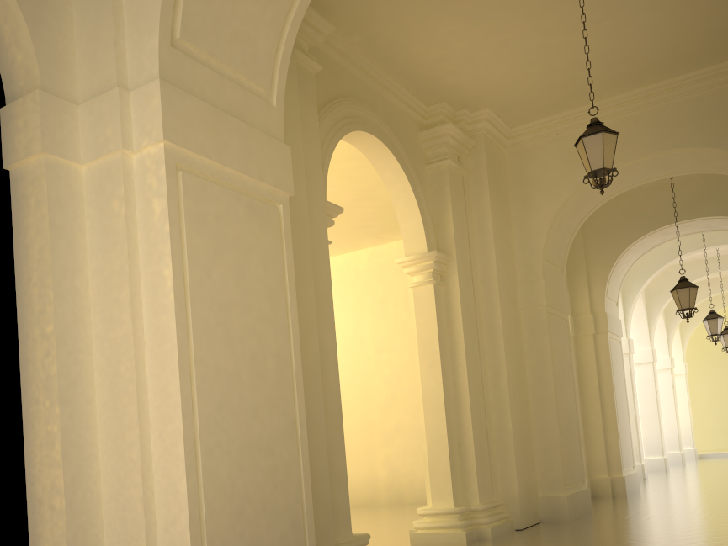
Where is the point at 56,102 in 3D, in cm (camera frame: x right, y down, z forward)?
(-211, -115, 533)

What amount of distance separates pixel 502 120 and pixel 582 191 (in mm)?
1760

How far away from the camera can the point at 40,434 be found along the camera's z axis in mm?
4824

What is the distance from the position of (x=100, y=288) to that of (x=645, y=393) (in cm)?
2214

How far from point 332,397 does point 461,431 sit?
3.76m

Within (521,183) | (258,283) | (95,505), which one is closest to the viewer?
(95,505)

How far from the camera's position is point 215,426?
4976 millimetres

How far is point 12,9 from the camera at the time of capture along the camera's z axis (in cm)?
533

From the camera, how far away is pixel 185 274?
5.11 meters

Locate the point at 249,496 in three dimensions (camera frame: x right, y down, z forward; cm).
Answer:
(-83, 160, 512)

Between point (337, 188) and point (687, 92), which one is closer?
point (687, 92)

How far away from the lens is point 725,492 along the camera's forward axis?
14210 millimetres

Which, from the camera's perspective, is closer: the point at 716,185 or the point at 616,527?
the point at 616,527

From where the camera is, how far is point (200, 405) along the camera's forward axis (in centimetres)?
490

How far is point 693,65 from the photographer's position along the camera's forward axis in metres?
11.4

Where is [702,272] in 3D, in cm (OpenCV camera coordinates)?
(1074, 0, 2385)

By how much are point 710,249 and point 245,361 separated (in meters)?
18.4

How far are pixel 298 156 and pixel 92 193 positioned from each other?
2602 millimetres

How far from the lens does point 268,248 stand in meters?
5.95

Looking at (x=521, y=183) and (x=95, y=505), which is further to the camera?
(x=521, y=183)

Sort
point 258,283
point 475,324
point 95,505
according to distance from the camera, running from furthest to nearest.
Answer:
1. point 475,324
2. point 258,283
3. point 95,505

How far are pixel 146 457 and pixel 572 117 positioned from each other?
9848mm

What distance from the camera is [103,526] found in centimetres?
482
